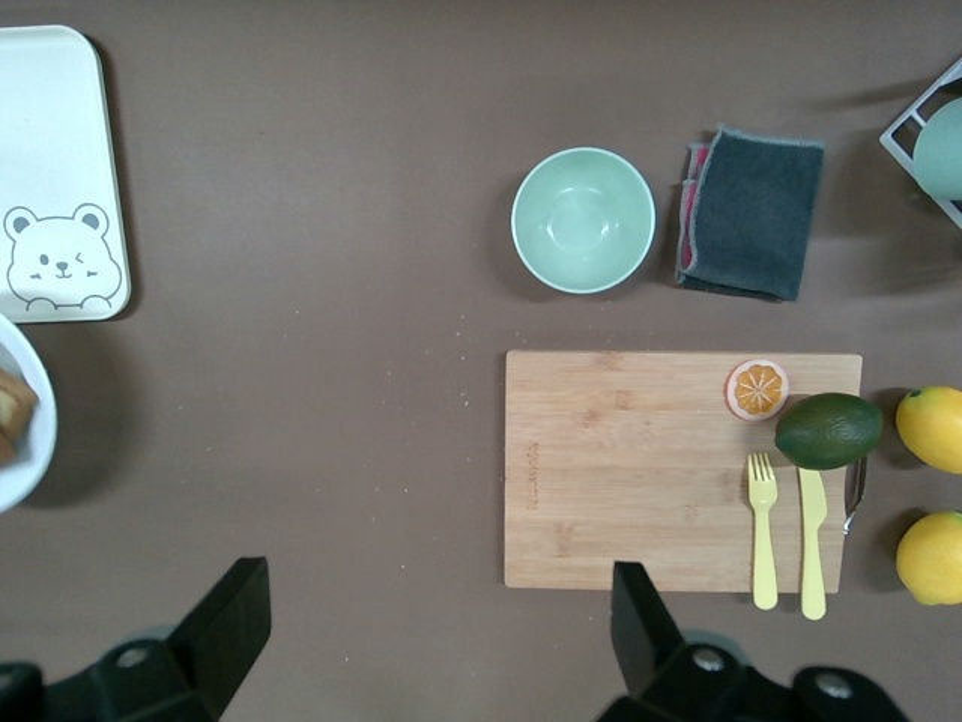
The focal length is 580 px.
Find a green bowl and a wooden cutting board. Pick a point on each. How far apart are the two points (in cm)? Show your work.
Green bowl: at (585, 221), depth ~ 52.6 cm
Wooden cutting board: at (662, 468), depth ~ 55.7 cm
Difference across the image ~ 24.2 cm
Depth difference = 55.7 - 52.6 = 3.1 cm
Total distance = sqrt(difference across the image**2 + depth difference**2) = sqrt(24.2**2 + 3.1**2) = 24.4 cm
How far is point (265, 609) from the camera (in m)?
0.146
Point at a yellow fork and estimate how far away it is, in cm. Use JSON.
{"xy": [765, 527], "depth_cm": 55.6}
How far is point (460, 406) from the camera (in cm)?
57.2
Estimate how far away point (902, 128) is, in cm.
51.3
